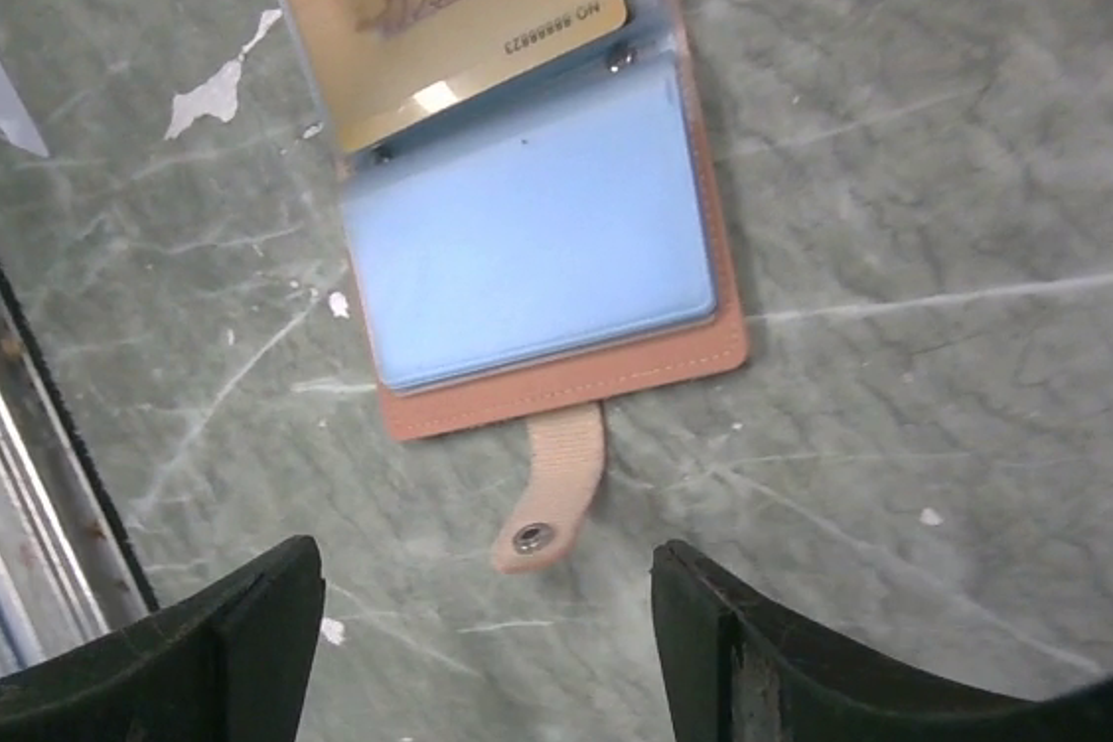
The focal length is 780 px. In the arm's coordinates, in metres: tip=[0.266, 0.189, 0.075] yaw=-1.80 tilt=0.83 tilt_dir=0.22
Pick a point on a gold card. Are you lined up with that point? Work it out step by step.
Gold card: at (397, 58)
Where the gripper would land, going straight down: (600, 493)
Gap right in the picture ≈ -0.055 m
Gap up in the picture ≈ 0.111 m
Picture right, in the arm's axes = (cos(yaw), sin(yaw)) = (cos(-1.80), sin(-1.80)) = (-0.227, -0.974)
Picture up, in the arm's axes = (-sin(yaw), cos(yaw)) = (0.974, -0.227)
Move = gap right · picture right + gap up · picture up = -0.055 · (-0.227, -0.974) + 0.111 · (0.974, -0.227) = (0.121, 0.028) m
New position = tip + move = (0.266, 0.189) + (0.121, 0.028) = (0.387, 0.217) m
Distance to move = √(0.121² + 0.028²) = 0.124 m
Lined up (within 0.02 m)? 0.124 ≥ 0.02, so no
